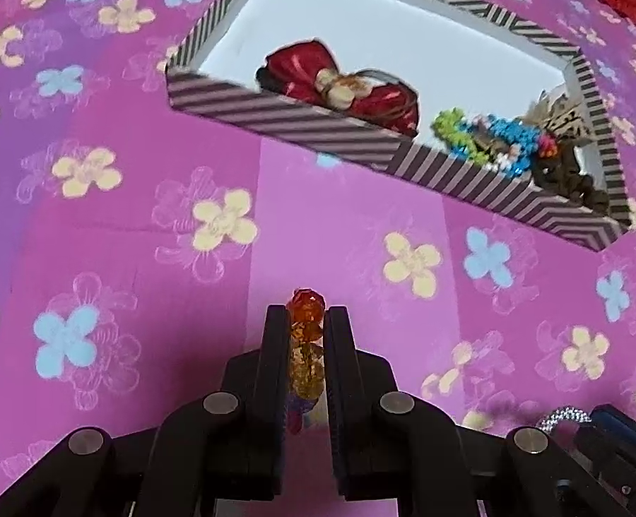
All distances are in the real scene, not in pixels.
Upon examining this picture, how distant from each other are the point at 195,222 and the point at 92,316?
7.5 cm

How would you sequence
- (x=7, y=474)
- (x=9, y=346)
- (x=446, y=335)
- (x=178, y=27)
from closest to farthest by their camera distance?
1. (x=7, y=474)
2. (x=9, y=346)
3. (x=446, y=335)
4. (x=178, y=27)

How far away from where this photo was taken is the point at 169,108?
0.855 feet

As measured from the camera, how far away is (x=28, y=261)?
0.199 m

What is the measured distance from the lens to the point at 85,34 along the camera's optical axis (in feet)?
0.904

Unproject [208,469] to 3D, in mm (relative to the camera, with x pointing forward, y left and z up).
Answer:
(71, 19, -39)

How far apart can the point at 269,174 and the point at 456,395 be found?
16.4cm

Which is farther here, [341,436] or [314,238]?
[314,238]

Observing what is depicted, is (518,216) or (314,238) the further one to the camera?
(518,216)

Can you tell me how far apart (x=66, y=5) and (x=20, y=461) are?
1.179ft

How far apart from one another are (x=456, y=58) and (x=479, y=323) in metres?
0.239

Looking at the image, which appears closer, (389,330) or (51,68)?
(389,330)

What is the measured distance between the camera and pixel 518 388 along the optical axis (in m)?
0.224

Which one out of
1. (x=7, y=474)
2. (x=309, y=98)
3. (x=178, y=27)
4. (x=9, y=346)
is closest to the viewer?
(x=7, y=474)

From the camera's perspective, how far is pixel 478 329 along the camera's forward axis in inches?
9.27

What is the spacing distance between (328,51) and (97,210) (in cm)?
18.2

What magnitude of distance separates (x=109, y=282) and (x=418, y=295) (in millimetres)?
166

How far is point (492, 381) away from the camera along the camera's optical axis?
22.3cm

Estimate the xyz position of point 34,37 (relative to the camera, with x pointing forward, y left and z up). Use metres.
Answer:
(0.254, 0.222, 0.168)

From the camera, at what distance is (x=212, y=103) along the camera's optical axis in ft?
0.809

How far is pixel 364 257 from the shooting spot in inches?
9.51

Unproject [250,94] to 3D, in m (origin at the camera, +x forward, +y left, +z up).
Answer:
(0.232, 0.038, 0.093)

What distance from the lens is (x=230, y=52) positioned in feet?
0.950
